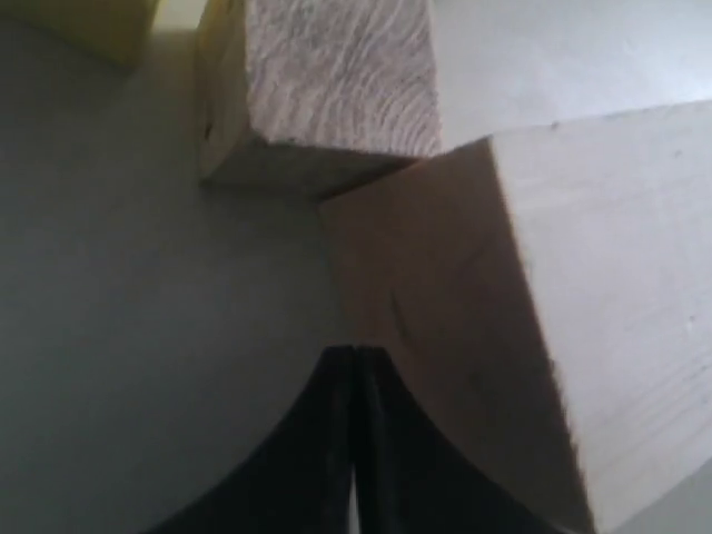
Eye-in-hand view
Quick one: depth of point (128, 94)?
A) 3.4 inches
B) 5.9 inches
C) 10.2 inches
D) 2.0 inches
B)
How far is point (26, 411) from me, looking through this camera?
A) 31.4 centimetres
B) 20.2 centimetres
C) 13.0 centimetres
C)
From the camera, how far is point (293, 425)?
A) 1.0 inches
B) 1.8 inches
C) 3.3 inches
C)
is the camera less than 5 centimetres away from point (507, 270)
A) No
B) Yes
A)
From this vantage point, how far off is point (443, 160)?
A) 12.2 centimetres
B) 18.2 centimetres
A)
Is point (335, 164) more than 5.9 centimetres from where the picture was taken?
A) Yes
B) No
A)
